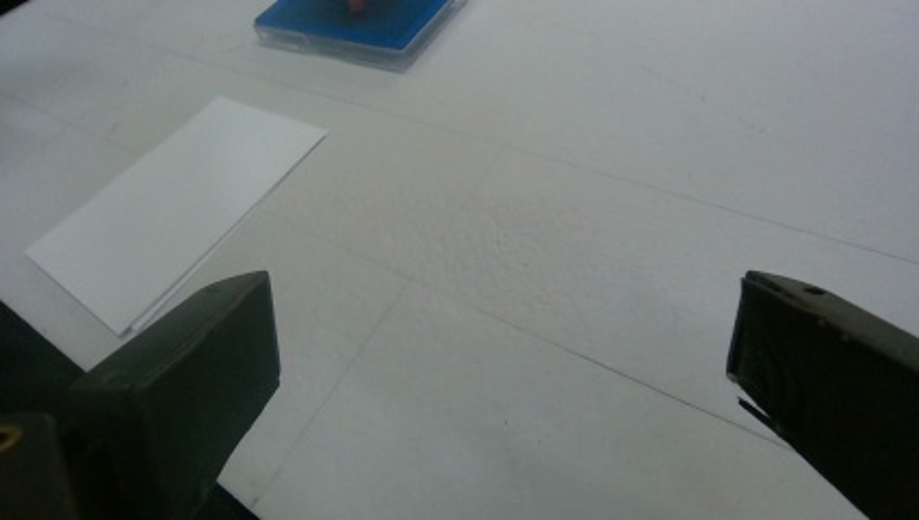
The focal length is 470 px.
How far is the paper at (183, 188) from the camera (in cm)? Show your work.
Actual size ≈ 15.0 cm
Edges: (74, 298), (261, 111)
Apparent size = √((261 − 74)² + (298 − 111)²) = 264 px
Depth = focal length × actual size / apparent size = 470 × 15.0 / 264 = 26.7 cm
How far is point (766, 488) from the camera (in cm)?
15.1
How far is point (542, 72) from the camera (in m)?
0.285
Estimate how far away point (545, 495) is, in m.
0.159
